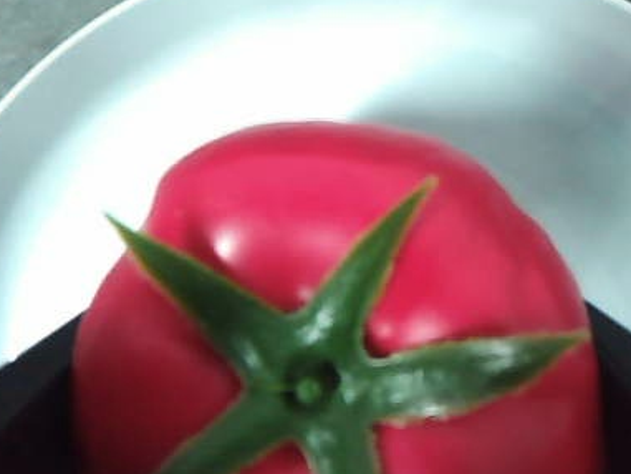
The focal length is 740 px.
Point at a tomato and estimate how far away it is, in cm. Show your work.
Pixel: (270, 207)
Endpoints: (80, 328), (585, 328)
Span in the image = 585 - 80 = 505 px
True span ~ 6.3 cm
Depth = focal length * true span / span in the image = 740 * 6.3 / 505 = 9.2 cm
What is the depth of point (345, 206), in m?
0.088
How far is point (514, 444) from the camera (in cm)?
8.1
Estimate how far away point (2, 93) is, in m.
0.168
